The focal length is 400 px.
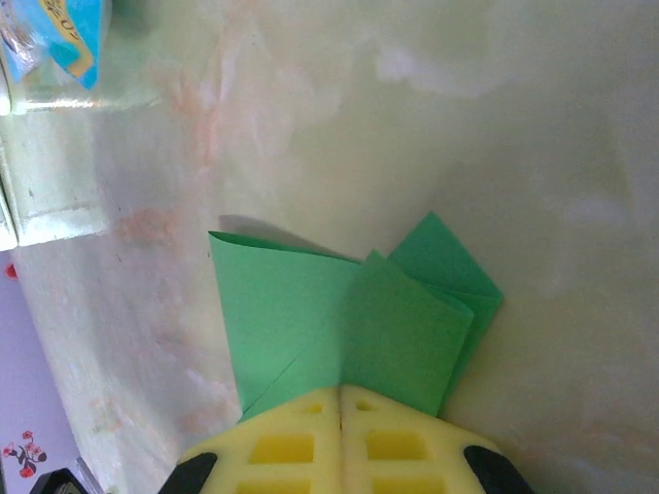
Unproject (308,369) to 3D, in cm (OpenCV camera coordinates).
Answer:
(-0.6, 3.1, 10.1)

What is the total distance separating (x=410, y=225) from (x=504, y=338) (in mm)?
23

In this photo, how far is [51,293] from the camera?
0.369 meters

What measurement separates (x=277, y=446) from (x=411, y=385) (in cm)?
2.8

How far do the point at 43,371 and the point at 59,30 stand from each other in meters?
0.668

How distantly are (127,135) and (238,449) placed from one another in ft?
0.409

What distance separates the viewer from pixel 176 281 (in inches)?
5.87

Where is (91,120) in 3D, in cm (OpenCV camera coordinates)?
(-10.3, -5.4, 16.9)

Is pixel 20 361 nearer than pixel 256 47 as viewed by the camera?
No

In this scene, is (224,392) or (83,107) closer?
(224,392)

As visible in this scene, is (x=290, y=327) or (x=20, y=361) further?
(x=20, y=361)

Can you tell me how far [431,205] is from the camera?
0.065 metres

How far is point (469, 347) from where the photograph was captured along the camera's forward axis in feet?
0.220

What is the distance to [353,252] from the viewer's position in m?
0.080

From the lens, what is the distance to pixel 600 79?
4.5cm

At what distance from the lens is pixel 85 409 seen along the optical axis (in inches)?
16.31

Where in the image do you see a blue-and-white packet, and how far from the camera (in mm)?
(51, 30), 115 mm

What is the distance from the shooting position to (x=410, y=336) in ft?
0.248
